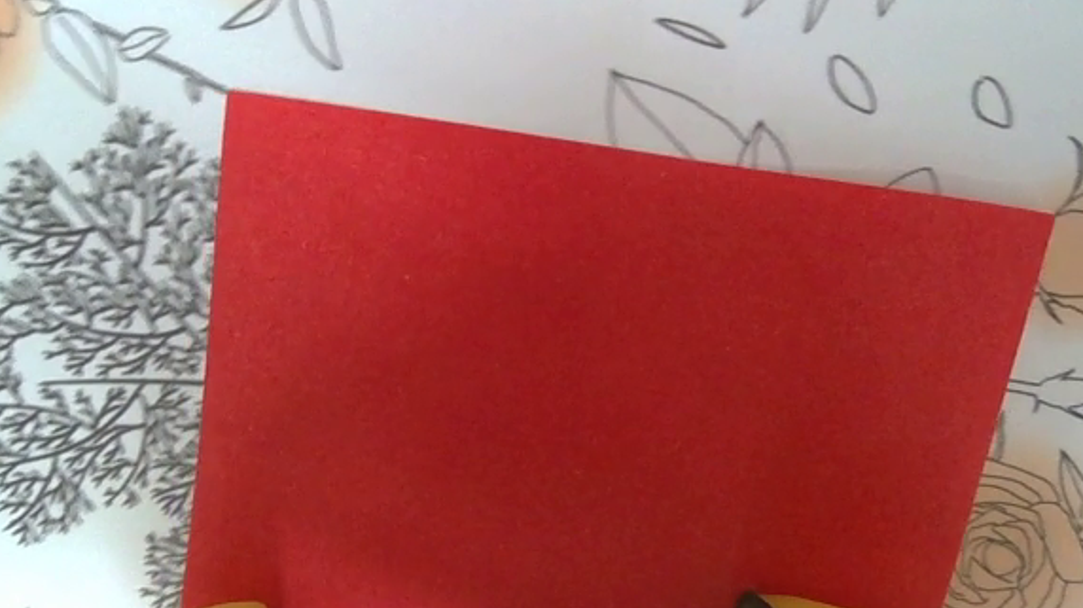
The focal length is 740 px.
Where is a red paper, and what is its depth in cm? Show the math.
Location: (551, 394)
Endpoints: (203, 443), (957, 550)
Span in the image = √((957 − 203)² + (550 − 443)²) = 762 px
Physical span ≈ 9.6 cm
Depth = focal length × physical span ÷ span in the image = 740 × 9.6 ÷ 762 = 9.3 cm
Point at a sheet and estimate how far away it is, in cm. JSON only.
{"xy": [80, 31], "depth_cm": 8.7}
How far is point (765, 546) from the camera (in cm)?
9.1
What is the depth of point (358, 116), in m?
0.09
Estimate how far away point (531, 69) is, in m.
0.09
